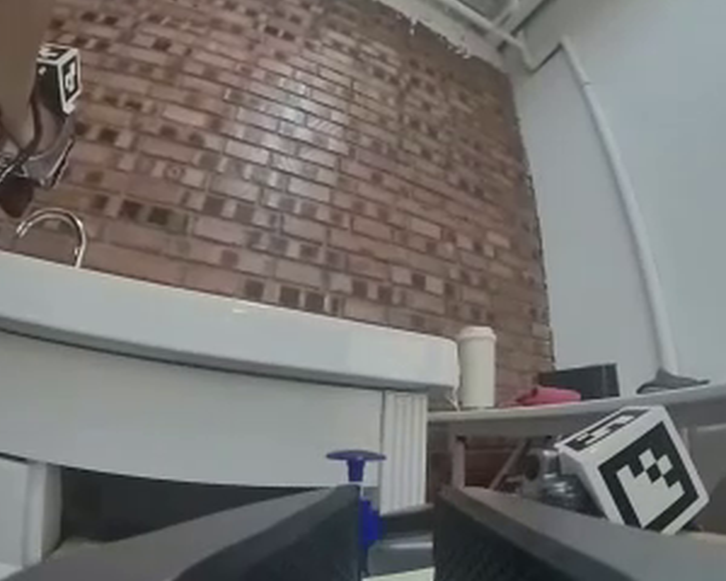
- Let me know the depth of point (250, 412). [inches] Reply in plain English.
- The depth is 11.7 in.
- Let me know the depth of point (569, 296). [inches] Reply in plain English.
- The depth is 49.1 in.
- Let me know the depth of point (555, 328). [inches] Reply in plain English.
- The depth is 49.8 in.
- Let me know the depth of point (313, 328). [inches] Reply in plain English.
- The depth is 12.1 in.
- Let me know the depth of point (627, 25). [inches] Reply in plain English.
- The depth is 47.8 in.
